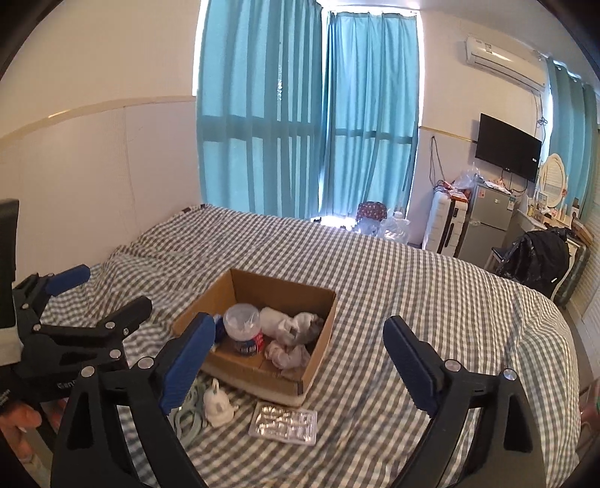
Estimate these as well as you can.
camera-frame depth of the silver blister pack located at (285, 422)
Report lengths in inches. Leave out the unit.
10.5
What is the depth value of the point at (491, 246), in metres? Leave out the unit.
1.425
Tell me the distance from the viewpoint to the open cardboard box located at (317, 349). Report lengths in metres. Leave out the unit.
0.288
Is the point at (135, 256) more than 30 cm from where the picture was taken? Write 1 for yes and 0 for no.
1
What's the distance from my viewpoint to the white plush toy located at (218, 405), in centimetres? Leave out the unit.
24.6
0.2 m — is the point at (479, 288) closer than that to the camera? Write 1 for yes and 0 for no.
0
